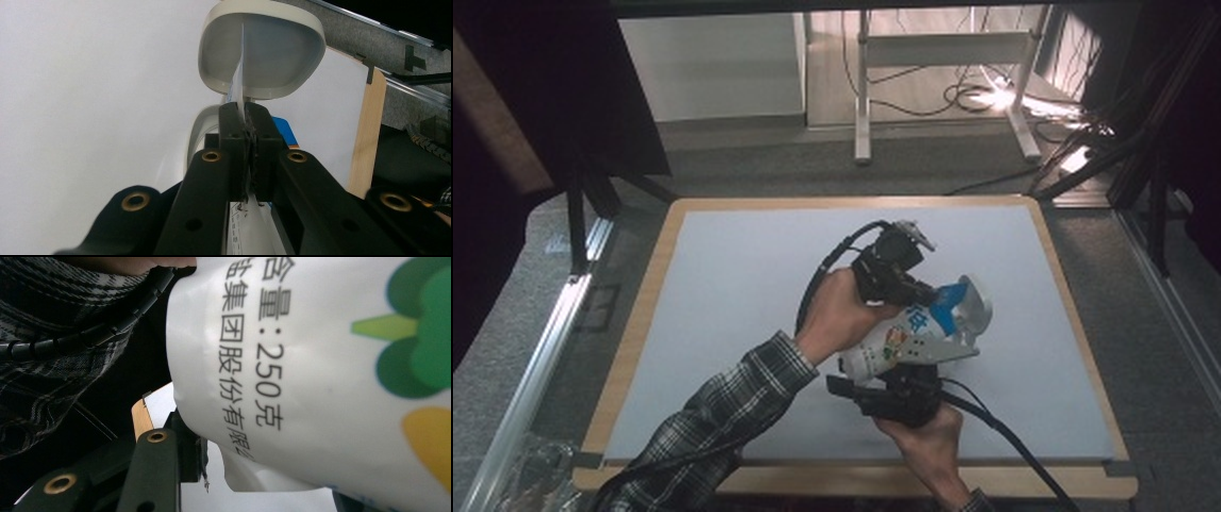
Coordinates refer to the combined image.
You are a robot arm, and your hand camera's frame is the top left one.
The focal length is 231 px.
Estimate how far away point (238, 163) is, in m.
0.087
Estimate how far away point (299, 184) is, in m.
0.065
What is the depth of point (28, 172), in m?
0.232
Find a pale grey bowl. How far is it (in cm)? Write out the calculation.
Location: (261, 50)
Endpoints: (200, 39), (320, 60)
Apparent size = √((320 - 200)² + (60 - 39)²) = 122 px
Real size ≈ 7.4 cm
Distance = focal length × real size / apparent size = 231 × 7.4 / 122 = 14.0 cm
